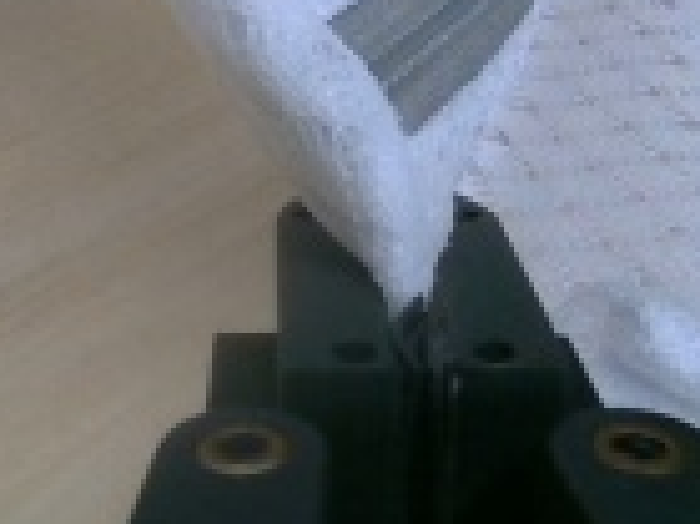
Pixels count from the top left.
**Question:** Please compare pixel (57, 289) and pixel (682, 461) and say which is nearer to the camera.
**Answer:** pixel (682, 461)

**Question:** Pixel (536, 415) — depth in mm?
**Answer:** 79

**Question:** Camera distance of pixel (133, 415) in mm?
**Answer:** 156

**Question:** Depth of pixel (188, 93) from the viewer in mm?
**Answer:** 180

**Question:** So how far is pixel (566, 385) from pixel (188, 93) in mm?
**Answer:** 115

